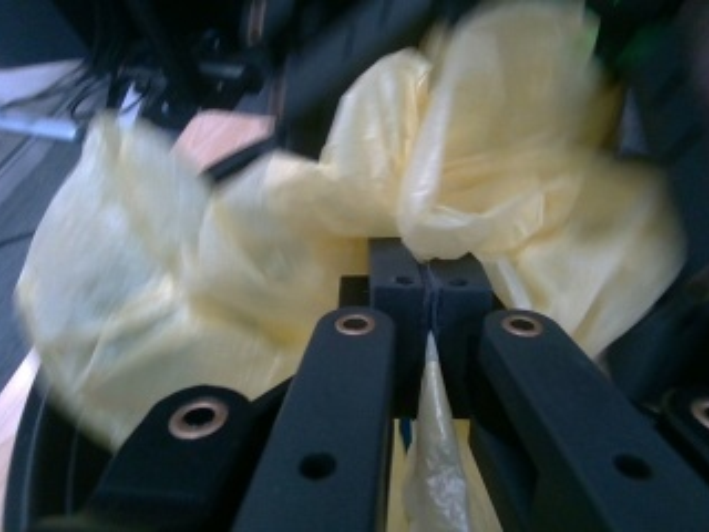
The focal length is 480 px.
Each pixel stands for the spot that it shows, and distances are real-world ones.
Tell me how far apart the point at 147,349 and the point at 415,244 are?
0.07 metres

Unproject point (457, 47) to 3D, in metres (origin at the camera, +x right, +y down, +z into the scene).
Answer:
(0.021, -0.043, 0.094)

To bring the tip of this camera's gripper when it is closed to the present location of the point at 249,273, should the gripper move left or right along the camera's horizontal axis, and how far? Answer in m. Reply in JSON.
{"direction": "left", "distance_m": 0.037}

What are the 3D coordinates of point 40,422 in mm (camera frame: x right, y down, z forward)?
(-98, 49, 155)

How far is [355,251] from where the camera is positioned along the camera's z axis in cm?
12.0

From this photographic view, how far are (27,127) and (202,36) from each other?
0.70m

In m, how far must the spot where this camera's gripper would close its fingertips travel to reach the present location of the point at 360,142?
0.02

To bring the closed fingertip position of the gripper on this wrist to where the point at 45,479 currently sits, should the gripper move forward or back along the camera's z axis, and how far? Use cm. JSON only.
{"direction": "forward", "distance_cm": 4.3}

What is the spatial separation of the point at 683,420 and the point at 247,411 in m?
0.06

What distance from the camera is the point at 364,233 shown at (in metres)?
0.11

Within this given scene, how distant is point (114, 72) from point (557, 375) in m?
2.12

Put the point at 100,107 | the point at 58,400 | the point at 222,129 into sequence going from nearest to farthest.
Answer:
the point at 58,400
the point at 222,129
the point at 100,107

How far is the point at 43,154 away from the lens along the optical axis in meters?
1.70

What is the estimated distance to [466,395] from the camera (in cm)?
8.9

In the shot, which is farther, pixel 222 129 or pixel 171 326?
pixel 222 129

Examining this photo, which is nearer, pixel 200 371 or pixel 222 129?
pixel 200 371

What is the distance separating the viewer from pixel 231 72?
5.859 feet

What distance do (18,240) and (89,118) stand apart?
0.53 meters

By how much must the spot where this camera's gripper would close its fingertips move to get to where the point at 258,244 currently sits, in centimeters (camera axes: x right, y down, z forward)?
(-3.4, 0.0, 1.1)

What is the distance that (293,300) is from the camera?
0.12m

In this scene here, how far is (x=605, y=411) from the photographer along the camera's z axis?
59 millimetres

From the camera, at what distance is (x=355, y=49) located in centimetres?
9.9

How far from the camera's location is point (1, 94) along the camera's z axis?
184.5 centimetres

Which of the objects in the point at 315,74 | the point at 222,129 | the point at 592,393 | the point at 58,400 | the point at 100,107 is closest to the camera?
the point at 592,393

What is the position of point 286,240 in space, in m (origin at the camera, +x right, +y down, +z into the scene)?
(-0.016, -0.006, 0.117)

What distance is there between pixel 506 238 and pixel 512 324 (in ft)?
0.12

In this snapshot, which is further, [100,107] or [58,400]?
[100,107]
